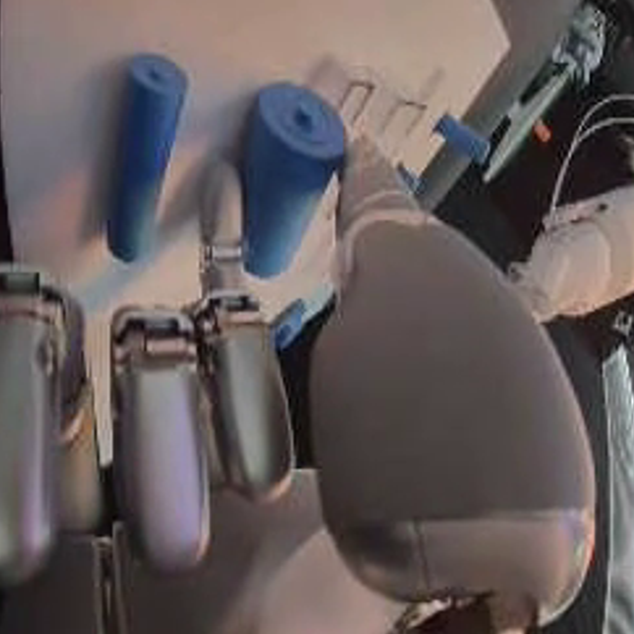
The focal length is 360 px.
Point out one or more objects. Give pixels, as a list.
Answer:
- blue cylinder (292, 176)

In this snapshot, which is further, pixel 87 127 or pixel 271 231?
pixel 271 231

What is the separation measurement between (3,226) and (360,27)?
5.25 inches

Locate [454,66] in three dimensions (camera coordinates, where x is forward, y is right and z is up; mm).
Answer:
(211, 99, 137)

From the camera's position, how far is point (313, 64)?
11.5cm

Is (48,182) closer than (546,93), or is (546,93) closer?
(48,182)

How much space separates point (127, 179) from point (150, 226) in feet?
0.052

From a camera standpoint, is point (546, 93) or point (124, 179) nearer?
point (124, 179)

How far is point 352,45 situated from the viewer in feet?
0.401

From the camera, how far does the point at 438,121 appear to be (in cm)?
25.3

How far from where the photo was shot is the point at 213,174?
0.119m

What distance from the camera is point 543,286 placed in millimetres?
350

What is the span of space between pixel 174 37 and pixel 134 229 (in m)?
0.043

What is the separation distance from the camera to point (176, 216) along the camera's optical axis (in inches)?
4.86

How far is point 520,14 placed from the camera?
240mm

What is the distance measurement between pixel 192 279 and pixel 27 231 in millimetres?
92

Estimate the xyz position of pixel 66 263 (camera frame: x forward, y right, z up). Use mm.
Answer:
(95, -81, 12)

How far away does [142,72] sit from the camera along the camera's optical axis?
6.4 cm
